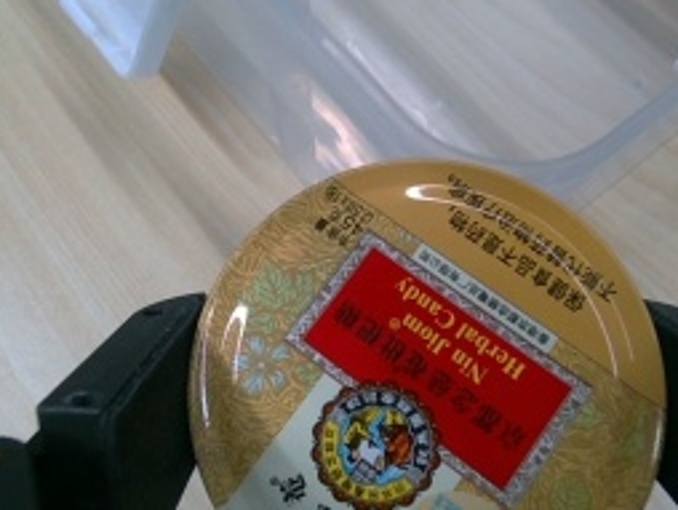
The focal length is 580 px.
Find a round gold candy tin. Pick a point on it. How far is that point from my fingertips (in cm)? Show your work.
Where the fingertips would meet: pixel (402, 319), depth ≈ 11.2 cm
Round gold candy tin: pixel (425, 401), depth ≈ 7.2 cm
Ahead = object depth − fingertip depth = 7.2 − 11.2 = -4.0 cm
Right of the fingertips ≈ 0.0 cm
Down from the fingertips ≈ 0.8 cm
Straight-line distance = √(ahead² + right² + down²) = √((-4.0)² + 0.0² + 0.8²) = 4.1 cm
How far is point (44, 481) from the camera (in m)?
0.063
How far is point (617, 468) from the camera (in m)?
0.070
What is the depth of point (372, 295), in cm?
7.5
